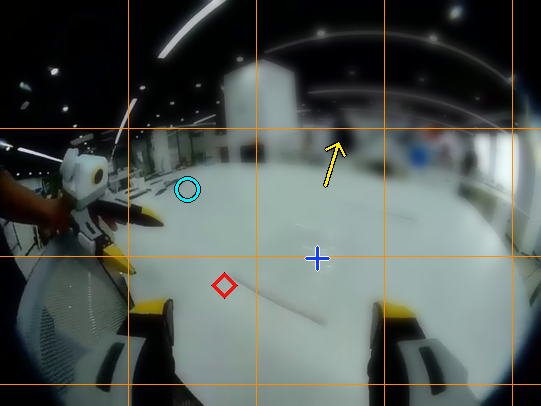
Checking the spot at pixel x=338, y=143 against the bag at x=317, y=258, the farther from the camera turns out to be the spot at pixel x=338, y=143.
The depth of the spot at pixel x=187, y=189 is 33.2 inches.
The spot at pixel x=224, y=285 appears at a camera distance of 10.1 inches.
